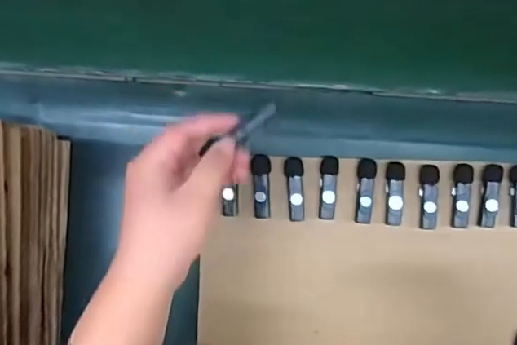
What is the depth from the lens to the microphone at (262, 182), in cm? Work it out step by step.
Edges: (261, 154), (261, 219)
Real size across the view ~ 6.6 cm
Apparent size = 219 - 154 = 65 px
Focal length ~ 540 px
Distance from the camera = focal length * real size / apparent size = 540 * 6.6 / 65 = 54.8 cm
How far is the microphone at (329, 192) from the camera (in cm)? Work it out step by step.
Edges: (329, 156), (327, 220)
Real size across the view ~ 6.5 cm
Apparent size = sqrt((329 - 327)**2 + (220 - 156)**2) = 64 px
Distance from the camera = focal length * real size / apparent size = 540 * 6.5 / 64 = 54.8 cm
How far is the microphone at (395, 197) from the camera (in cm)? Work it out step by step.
Edges: (396, 161), (394, 226)
Real size across the view ~ 6.5 cm
Apparent size = sqrt((396 - 394)**2 + (226 - 161)**2) = 65 px
Distance from the camera = focal length * real size / apparent size = 540 * 6.5 / 65 = 54.0 cm
